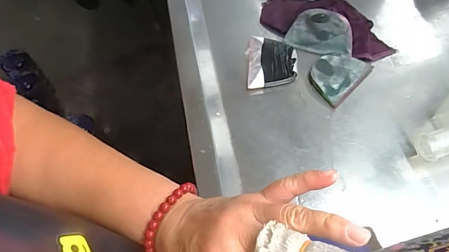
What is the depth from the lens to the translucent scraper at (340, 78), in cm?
43.2
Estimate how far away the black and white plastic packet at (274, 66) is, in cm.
43.7
